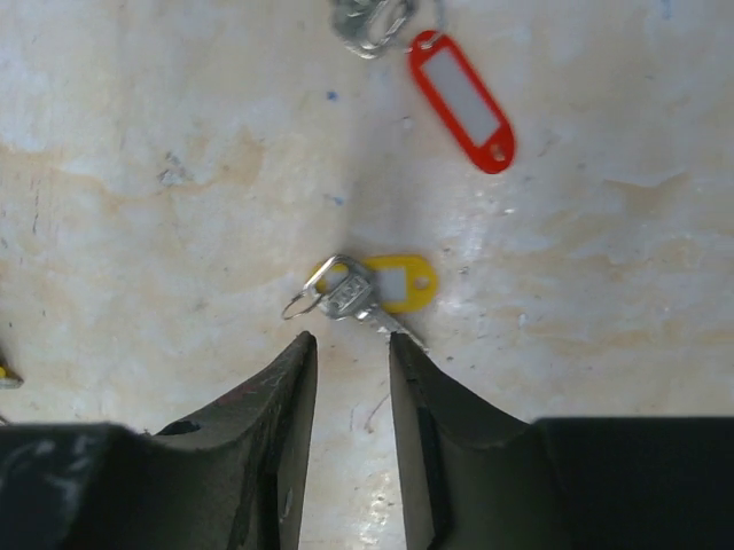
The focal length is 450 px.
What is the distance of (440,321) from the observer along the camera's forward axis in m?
0.174

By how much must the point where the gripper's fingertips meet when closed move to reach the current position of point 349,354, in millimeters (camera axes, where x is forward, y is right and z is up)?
(32, -3, -10)

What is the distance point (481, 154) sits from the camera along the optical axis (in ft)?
0.455

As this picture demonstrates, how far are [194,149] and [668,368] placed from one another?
0.648 ft

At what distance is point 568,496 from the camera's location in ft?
0.102

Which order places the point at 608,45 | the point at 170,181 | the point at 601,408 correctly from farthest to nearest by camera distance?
the point at 601,408
the point at 170,181
the point at 608,45

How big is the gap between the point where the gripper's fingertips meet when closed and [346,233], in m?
0.039

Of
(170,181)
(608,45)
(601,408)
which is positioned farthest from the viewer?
(601,408)

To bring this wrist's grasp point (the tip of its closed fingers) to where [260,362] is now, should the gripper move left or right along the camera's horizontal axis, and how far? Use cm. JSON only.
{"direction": "left", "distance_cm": 4.0}

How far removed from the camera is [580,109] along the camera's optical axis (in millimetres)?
144

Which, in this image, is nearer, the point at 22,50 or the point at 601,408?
the point at 22,50

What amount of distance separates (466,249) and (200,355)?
0.115m

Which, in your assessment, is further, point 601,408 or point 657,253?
point 601,408

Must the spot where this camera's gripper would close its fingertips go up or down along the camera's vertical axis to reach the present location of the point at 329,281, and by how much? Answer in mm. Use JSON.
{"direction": "up", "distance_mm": 19}

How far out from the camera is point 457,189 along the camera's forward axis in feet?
0.509

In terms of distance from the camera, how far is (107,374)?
0.189 meters

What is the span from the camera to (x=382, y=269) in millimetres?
167

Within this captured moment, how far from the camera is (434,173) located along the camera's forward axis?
153 mm

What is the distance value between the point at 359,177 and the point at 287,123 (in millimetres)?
30

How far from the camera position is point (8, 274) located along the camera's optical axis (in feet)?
0.571

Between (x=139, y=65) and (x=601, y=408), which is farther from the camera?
(x=601, y=408)

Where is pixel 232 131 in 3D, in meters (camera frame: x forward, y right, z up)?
(0.151, -0.045, 0.050)

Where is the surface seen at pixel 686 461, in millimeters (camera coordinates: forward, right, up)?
(32, 23, -13)

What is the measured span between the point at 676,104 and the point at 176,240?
176 mm

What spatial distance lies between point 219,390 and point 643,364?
173 millimetres

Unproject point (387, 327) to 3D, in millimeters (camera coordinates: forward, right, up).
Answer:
(175, 8, -19)

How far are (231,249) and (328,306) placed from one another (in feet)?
0.138
